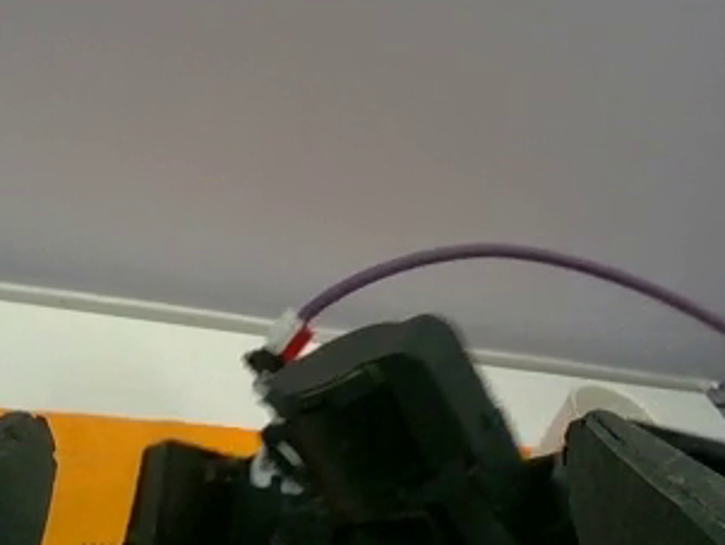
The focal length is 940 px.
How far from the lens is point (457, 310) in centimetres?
92.1

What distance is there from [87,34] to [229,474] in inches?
15.30

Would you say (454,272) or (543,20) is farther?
(454,272)

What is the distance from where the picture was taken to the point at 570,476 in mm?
153

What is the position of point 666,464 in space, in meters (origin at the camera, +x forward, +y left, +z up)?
(0.115, -0.037, -0.024)

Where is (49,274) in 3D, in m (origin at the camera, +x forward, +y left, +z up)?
(0.770, 0.258, -0.002)

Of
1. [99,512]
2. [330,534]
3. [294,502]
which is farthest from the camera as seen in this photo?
[99,512]

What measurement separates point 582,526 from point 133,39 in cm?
60.0

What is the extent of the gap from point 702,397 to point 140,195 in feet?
2.196

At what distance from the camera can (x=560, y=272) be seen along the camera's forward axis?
3.039 ft

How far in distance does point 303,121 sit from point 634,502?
2.147ft

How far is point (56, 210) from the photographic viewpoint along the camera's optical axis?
0.738 meters

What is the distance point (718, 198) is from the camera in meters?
0.925

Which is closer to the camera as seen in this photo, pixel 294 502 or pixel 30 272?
pixel 294 502

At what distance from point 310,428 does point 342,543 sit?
58mm

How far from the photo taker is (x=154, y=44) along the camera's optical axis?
0.681m

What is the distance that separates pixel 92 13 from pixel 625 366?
67.6 centimetres

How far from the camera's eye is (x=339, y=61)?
0.729 m

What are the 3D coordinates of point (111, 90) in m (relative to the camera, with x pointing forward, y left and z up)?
(0.692, 0.184, 0.133)

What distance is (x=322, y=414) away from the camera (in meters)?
0.317

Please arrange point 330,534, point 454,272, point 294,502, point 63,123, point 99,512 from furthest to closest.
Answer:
point 454,272 → point 63,123 → point 99,512 → point 294,502 → point 330,534

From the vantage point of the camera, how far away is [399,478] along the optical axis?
0.320m

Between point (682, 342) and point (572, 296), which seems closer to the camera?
point (572, 296)
